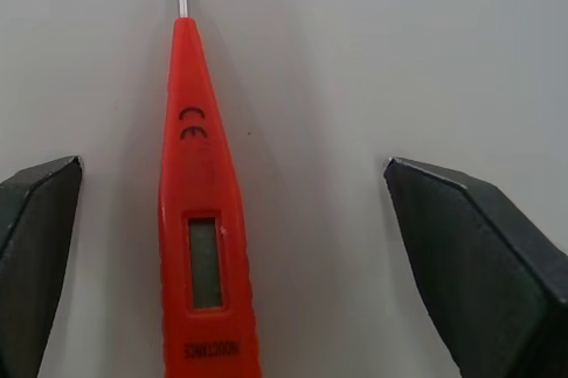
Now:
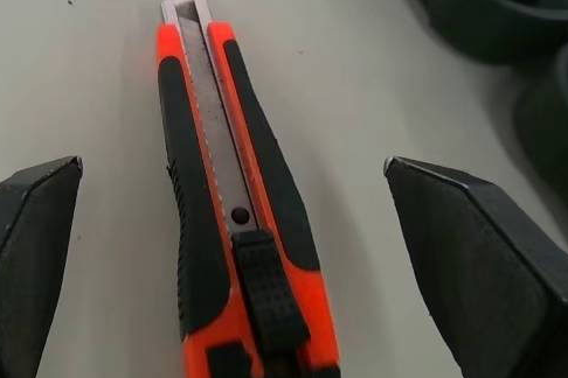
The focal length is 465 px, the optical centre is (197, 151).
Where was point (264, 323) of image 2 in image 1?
moved
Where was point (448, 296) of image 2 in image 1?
on the gripper
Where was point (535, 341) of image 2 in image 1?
on the gripper
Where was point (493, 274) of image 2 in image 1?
on the gripper
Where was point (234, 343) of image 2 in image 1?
moved
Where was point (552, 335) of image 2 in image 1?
on the gripper
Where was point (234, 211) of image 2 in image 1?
moved
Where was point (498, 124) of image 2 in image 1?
out of view
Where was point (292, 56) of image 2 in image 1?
out of view
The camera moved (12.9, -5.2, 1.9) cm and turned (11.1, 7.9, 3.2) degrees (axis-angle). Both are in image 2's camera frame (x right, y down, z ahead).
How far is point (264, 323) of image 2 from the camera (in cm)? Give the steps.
Match in image 1: it moved, so can't triangulate
Depth by eye ≈ 8.4 cm
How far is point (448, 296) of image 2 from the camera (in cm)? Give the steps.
Match in image 1: it moves with the camera, so can't triangulate
Depth by eye ≈ 7.7 cm
